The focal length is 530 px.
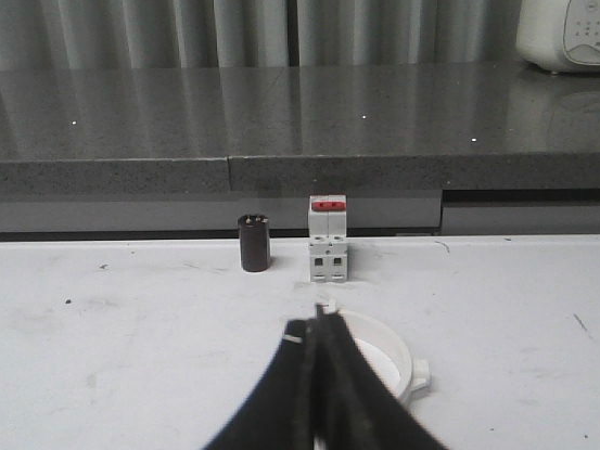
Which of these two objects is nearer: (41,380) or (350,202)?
(41,380)

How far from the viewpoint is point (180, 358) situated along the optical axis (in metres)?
0.42

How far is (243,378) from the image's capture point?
393 mm

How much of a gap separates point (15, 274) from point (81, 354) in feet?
0.56

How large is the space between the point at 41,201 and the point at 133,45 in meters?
0.64

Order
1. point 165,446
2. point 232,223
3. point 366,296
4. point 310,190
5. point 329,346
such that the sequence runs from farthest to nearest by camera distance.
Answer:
point 232,223, point 310,190, point 366,296, point 165,446, point 329,346

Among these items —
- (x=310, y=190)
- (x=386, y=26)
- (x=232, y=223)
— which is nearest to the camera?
(x=310, y=190)

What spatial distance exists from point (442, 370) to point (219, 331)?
0.18 m

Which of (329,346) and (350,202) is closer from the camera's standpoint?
(329,346)

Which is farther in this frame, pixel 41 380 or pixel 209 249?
pixel 209 249

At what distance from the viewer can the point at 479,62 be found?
107.5 cm

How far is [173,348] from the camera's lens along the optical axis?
16.86 inches

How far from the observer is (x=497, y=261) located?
1.735 feet

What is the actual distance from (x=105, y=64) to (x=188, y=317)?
2.980 ft

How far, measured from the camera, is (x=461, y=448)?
328 millimetres

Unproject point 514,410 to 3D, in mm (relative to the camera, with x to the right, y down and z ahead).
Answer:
(141, 122, 354)

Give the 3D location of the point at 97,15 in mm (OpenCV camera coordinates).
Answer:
(-434, -448, 1148)

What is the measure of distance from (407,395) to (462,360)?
0.07 m

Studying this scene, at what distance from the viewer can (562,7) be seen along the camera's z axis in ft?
2.75

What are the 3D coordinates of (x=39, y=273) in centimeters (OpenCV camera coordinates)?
(-26.0, 4.9, 54.3)

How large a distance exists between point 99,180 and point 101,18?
2.419 feet

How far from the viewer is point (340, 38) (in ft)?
3.72

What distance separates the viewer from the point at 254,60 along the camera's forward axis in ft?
3.81
